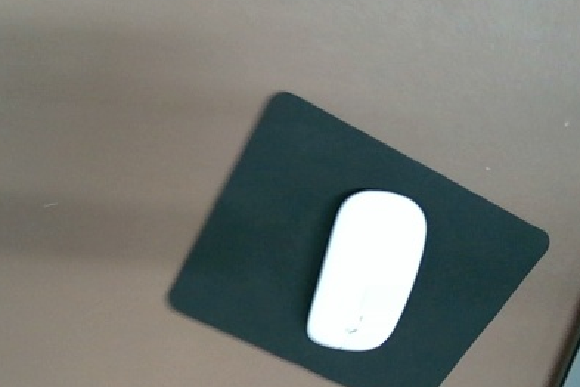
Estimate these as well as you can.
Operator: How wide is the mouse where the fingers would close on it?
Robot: 6.1 centimeters
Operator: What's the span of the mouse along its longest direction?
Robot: 11.3 centimeters
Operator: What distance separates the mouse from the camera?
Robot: 35.8 centimeters
